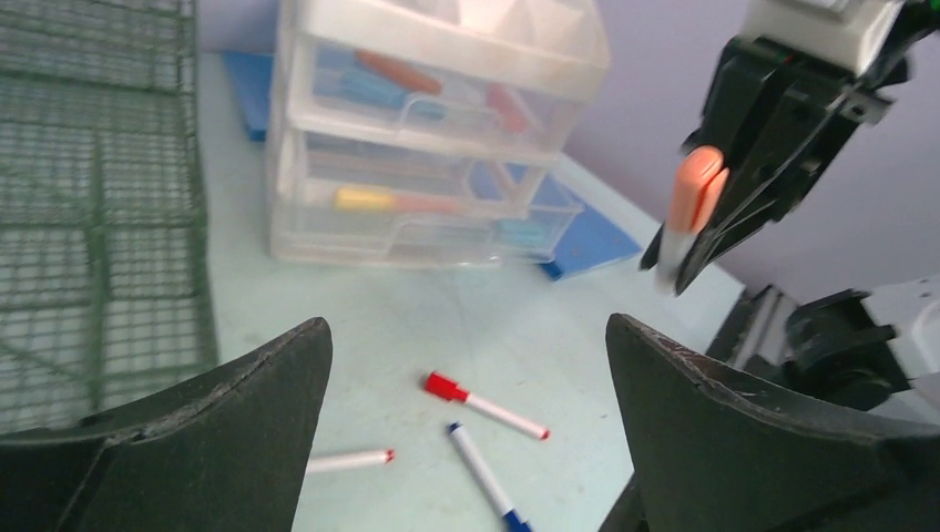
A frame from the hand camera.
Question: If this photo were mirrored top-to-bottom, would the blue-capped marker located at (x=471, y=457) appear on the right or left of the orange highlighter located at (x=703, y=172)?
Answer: Left.

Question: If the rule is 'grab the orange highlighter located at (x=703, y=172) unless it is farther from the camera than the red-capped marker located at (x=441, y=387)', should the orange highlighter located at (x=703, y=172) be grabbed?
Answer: Yes.

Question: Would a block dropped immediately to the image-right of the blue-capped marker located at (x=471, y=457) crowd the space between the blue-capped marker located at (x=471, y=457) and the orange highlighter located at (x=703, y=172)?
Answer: Yes.

